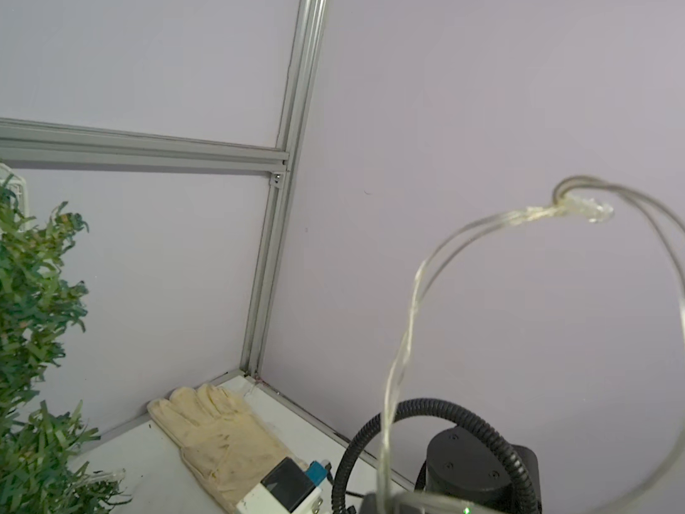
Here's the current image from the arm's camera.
Work out how far pixel 656,264 is from the camera's viewpoint.
=> About 479 millimeters from the camera.
Work out how far pixel 490,362 is from the camera's viewpoint.
=> About 617 millimeters from the camera.
Work out how far pixel 399,513 is from the camera's viewpoint.
=> About 79 millimeters from the camera.
Work out how far pixel 260,423 is from the camera's viewpoint.
=> About 711 millimeters from the camera.
